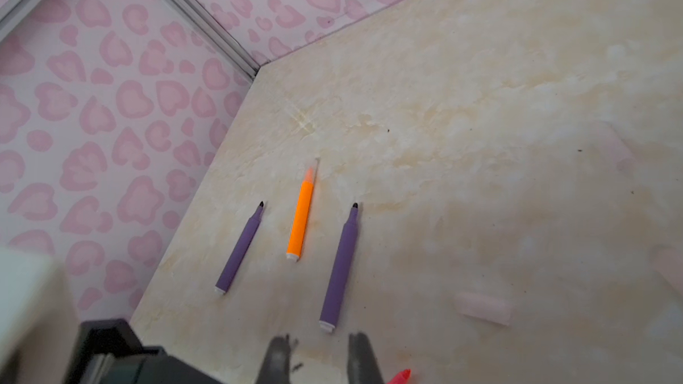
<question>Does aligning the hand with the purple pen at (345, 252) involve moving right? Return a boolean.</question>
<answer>true</answer>
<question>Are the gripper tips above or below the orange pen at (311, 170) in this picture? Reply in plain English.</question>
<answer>In the picture, the gripper tips are below the orange pen at (311, 170).</answer>
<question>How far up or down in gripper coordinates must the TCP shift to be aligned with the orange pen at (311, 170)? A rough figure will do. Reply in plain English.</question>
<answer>For the arm to point straight at the orange pen at (311, 170), its up/down shift in the tool frame is 7 in down.</answer>
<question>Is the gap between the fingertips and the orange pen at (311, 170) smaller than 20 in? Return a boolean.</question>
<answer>true</answer>
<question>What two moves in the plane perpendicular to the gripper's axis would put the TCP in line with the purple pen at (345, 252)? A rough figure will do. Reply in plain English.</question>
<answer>Move 1 in to the right and 7 in down.</answer>
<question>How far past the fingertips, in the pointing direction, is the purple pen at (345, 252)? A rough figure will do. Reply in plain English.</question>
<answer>About 9 in, forward only.</answer>
